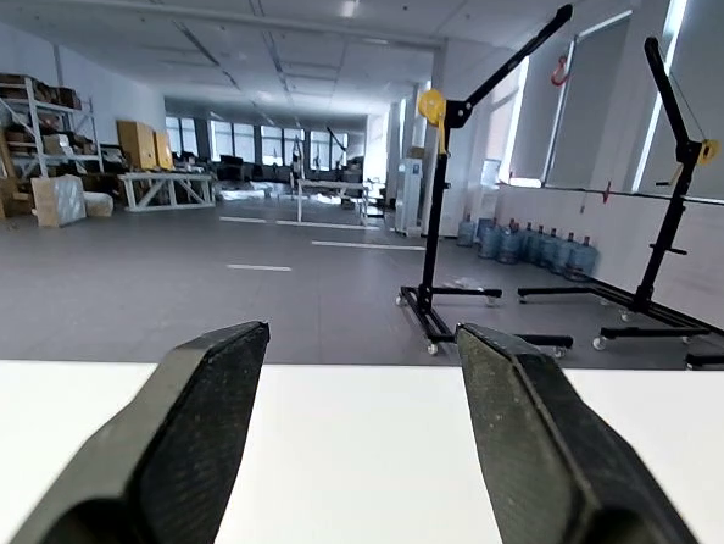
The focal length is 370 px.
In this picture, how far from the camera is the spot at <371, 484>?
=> 304 millimetres.
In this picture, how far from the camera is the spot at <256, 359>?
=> 89 millimetres.
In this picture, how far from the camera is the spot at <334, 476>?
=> 311 millimetres.
